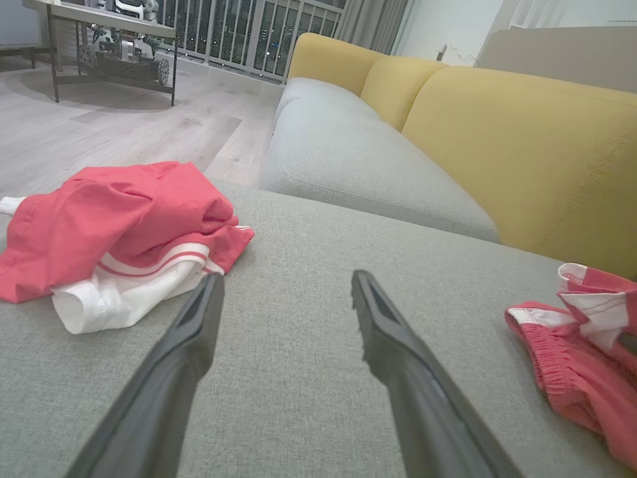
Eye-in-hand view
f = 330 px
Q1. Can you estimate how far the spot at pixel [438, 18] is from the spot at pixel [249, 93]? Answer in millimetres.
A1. Approximately 1615 mm.

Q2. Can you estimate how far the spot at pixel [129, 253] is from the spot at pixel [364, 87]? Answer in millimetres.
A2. Approximately 2401 mm.

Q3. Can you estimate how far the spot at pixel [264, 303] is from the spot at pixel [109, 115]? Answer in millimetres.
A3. Approximately 1738 mm.

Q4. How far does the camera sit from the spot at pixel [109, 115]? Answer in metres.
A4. Approximately 1.514 m.

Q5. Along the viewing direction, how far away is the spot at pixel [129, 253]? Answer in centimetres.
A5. Approximately 23.8 cm.

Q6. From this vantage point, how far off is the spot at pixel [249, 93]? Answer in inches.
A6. Approximately 113.4 in.

